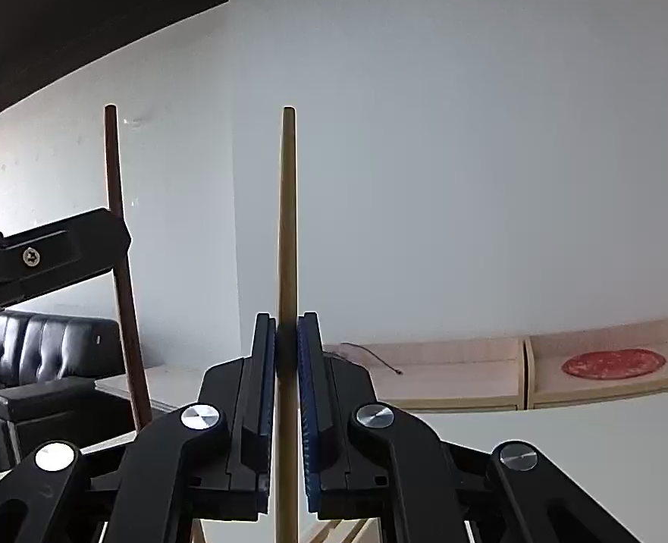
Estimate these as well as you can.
How far away does the small cross-head screw at pixel (x=29, y=255) sit from the point where this was shot?
About 11 centimetres from the camera.
How far away does pixel (x=82, y=430) sit from the point where this was shot?
About 171 centimetres from the camera.
How far away does pixel (x=74, y=476) sit from the point where this was shot?
About 6 centimetres from the camera.
How far away does pixel (x=329, y=3) sit from the point where this was shot?
About 152 centimetres from the camera.
How far away does pixel (x=227, y=224) sit from the point where this was shot?
About 191 centimetres from the camera.
How far away does pixel (x=626, y=123) sit from the point where this was shot?
About 115 centimetres from the camera.
